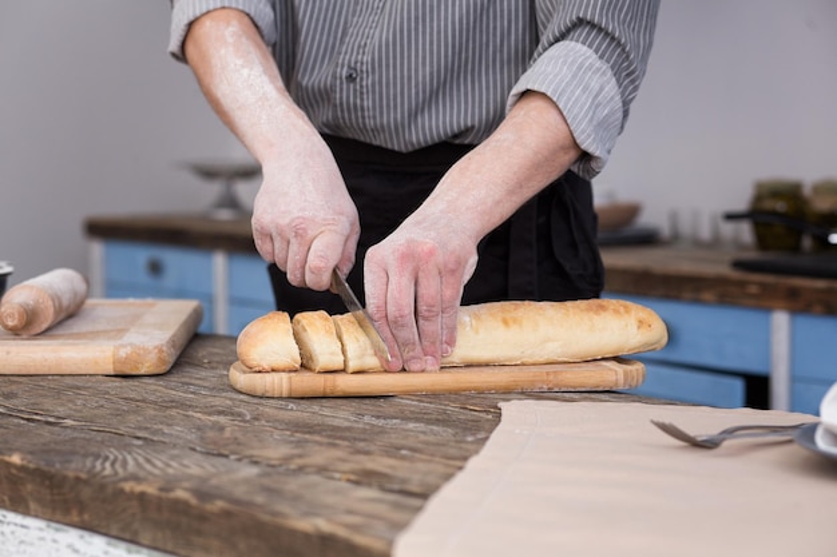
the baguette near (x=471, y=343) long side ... 0.40 metres
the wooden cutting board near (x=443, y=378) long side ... 0.37 metres
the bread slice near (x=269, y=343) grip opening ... 0.06 metres
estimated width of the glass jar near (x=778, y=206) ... 0.09 metres
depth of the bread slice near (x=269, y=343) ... 1.56 metres
